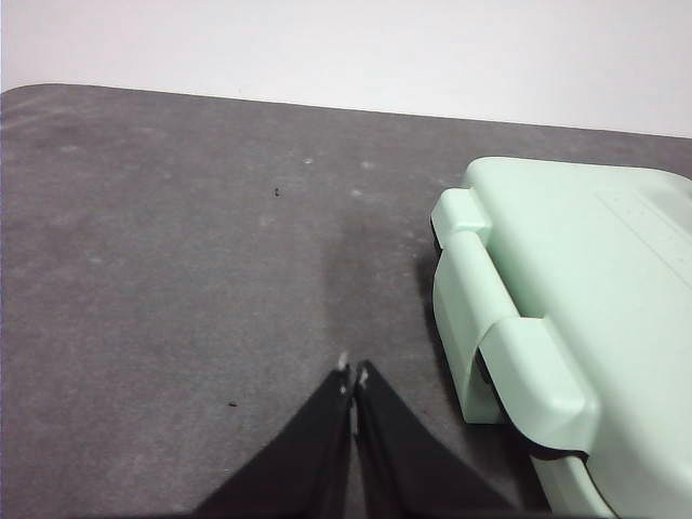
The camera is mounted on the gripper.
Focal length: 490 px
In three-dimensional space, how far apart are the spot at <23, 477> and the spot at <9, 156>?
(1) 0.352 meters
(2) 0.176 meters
1
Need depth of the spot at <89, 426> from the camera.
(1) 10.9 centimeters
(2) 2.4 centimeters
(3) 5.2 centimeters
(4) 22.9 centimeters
4
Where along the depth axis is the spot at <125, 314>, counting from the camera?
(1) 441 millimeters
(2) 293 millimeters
2
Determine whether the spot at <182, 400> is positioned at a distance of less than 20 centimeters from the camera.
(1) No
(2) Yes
1
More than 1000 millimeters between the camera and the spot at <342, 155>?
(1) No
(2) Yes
1
